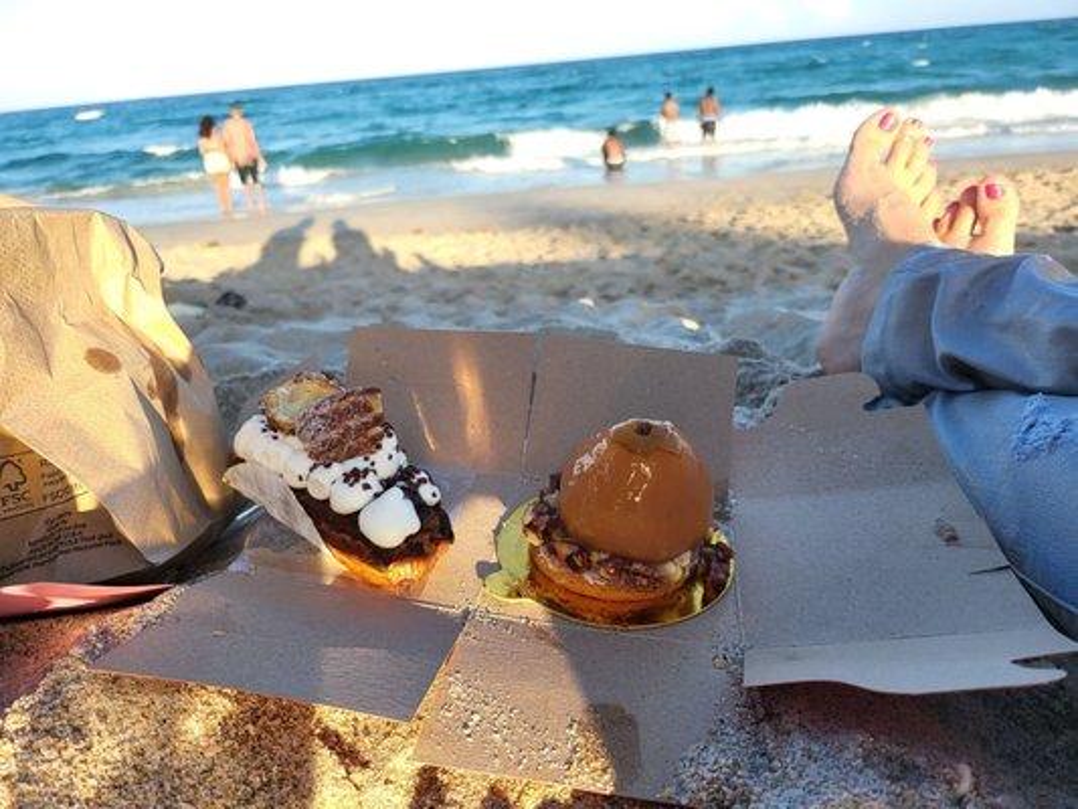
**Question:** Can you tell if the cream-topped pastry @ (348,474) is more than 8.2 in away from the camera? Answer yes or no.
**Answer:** yes

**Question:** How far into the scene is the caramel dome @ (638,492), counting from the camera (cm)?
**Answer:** 48 cm

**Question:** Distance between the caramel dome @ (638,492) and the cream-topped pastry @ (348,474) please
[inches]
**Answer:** 5 in

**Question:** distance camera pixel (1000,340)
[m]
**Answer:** 0.49 m

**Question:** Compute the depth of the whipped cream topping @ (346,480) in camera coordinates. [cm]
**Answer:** 50 cm

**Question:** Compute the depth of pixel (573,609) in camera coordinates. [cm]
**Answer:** 48 cm

